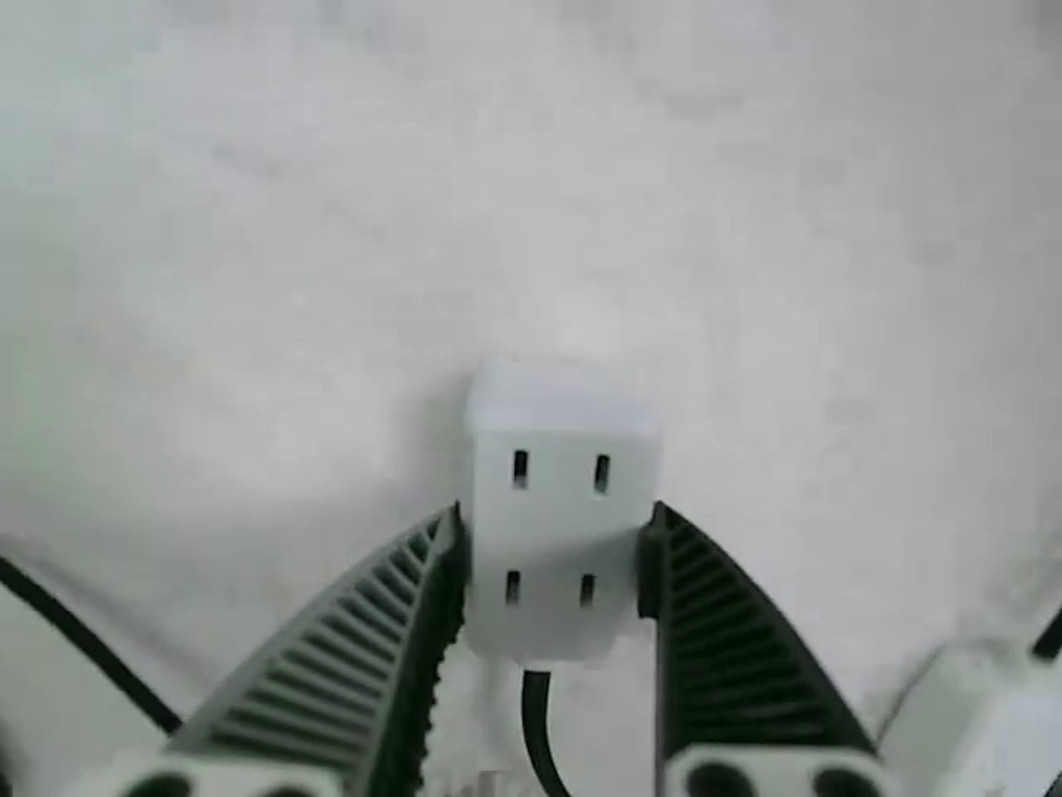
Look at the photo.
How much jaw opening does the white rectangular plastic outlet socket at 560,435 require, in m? around 0.029m
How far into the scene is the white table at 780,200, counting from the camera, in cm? around 11.1cm
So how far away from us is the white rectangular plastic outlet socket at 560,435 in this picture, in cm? around 11.1cm
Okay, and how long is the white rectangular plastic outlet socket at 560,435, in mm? around 49mm
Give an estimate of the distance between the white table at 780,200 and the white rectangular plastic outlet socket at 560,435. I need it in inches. around 1.9in
